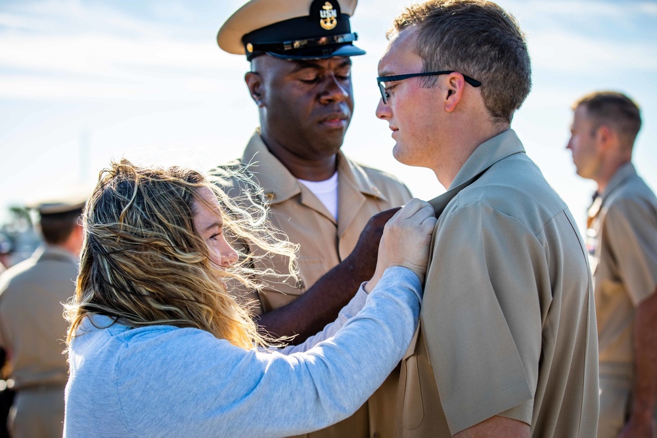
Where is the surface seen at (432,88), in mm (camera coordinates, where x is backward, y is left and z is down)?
(-1911, -319, -398)

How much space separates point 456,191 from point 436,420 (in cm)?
67

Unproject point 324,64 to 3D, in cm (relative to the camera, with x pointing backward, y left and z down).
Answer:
(-308, 2, -76)

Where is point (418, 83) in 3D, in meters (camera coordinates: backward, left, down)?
(-1.93, -0.28, -0.42)

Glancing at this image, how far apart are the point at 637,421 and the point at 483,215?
324 centimetres

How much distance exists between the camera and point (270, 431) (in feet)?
5.09

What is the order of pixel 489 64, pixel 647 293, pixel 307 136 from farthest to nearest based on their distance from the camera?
pixel 647 293, pixel 307 136, pixel 489 64

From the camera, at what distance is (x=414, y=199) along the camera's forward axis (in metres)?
1.91

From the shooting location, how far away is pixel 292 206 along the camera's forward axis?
3.01 m

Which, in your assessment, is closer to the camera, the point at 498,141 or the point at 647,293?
the point at 498,141

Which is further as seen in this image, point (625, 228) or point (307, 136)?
point (625, 228)

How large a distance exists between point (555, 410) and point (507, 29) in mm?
1126

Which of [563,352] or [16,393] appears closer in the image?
[563,352]

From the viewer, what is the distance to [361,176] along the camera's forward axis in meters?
3.29

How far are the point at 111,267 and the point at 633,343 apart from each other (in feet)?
12.0

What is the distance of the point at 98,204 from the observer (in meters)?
1.79

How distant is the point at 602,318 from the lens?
4320mm

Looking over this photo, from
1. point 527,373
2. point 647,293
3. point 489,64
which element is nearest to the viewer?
point 527,373

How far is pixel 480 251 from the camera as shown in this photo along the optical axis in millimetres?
1567

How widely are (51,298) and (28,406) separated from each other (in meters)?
0.74

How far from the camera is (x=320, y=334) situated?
2.33 m

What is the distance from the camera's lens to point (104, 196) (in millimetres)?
1795

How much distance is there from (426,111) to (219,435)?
3.66 feet
